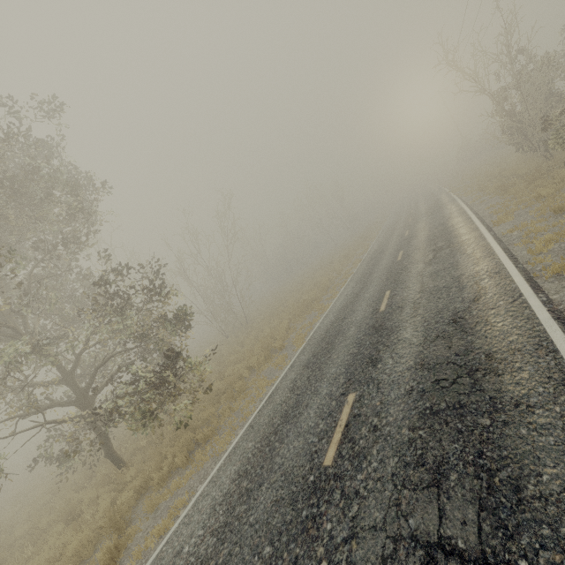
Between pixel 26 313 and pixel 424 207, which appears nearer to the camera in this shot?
pixel 26 313

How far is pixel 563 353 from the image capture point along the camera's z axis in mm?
4160

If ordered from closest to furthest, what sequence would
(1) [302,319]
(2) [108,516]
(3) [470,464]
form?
(3) [470,464] < (2) [108,516] < (1) [302,319]

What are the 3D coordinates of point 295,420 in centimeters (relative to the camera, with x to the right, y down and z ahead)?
(30, 323, 661)

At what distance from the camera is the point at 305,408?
6.82 metres

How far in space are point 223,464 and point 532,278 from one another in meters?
8.53

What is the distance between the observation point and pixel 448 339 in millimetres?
5973

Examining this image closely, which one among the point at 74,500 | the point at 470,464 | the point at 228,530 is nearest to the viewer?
the point at 470,464

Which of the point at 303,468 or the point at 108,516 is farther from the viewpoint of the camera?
the point at 108,516

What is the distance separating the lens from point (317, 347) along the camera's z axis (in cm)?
1022

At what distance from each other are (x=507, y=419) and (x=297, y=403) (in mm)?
4583

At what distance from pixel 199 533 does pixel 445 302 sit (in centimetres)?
751

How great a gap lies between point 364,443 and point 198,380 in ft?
21.9

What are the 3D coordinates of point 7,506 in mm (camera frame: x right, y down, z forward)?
(-16533, 13455, 16984)

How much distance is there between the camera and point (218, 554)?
4.44 meters

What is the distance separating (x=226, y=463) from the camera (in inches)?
272

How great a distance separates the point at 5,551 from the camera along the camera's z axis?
10.3m

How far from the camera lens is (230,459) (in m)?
6.93

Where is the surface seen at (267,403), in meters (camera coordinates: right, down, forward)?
(-0.44, 3.66, 8.52)

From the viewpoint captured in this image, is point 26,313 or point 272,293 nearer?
point 26,313

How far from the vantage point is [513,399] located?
3.92 meters

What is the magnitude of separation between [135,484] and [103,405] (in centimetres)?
271
